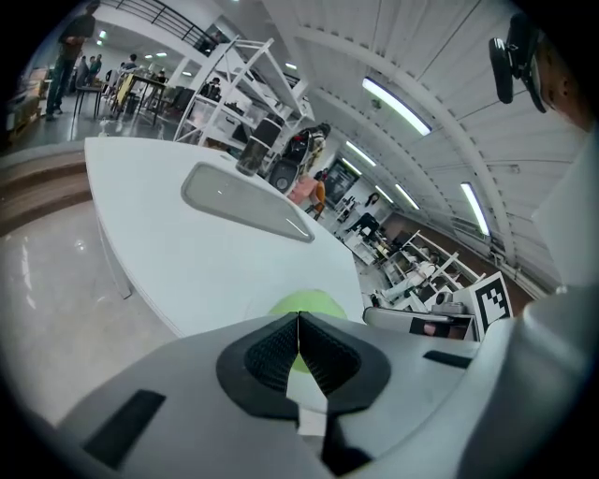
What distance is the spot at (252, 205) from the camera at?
~0.351 meters
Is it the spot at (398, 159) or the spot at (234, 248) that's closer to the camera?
the spot at (234, 248)
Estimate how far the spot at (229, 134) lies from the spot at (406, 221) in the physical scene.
~6.168 meters
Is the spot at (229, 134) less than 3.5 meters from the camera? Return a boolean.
true
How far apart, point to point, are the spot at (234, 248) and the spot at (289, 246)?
~0.139 meters
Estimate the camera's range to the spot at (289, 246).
~0.327 meters
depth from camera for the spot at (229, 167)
~0.466 meters
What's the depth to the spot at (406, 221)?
~4.773 meters
